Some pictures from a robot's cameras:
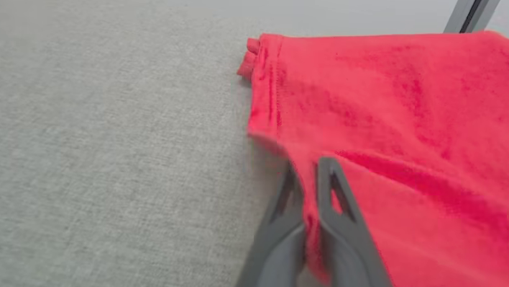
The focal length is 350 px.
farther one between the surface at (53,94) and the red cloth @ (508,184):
the surface at (53,94)
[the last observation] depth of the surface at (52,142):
20.2 centimetres
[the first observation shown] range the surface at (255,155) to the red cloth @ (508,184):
14.2 centimetres
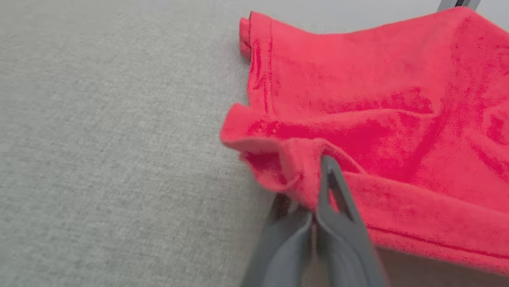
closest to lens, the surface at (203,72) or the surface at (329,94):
the surface at (329,94)
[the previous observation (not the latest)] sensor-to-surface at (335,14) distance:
62.2 centimetres
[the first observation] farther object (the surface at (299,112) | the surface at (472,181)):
the surface at (299,112)
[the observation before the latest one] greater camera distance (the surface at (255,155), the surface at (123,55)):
the surface at (123,55)
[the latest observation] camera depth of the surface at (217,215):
17.1 centimetres
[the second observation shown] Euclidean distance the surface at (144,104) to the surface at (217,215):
9.3 centimetres
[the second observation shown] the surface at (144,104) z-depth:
22.7 centimetres
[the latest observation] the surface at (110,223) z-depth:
16.6 centimetres
